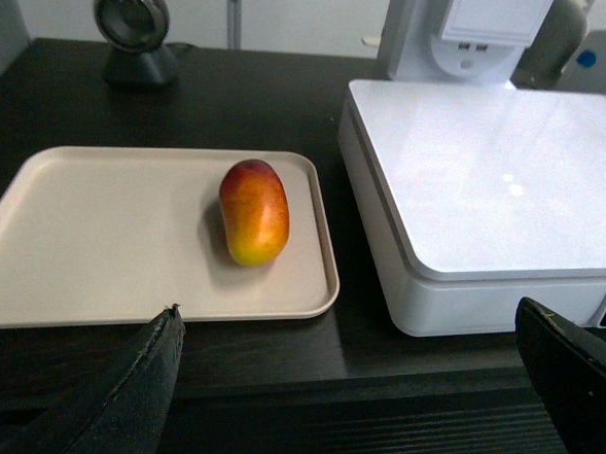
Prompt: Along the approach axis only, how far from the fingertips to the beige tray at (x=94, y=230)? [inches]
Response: 9.8 inches

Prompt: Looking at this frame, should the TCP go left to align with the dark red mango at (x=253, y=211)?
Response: yes

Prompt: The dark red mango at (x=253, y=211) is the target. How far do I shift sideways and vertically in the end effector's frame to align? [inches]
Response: 2.1 inches to the left, 4.0 inches down

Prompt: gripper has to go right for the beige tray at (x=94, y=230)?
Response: no

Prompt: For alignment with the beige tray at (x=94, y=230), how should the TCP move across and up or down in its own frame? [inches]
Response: 8.1 inches to the left, 5.2 inches down

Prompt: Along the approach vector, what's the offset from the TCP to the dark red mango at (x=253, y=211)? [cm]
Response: 22.8 centimetres

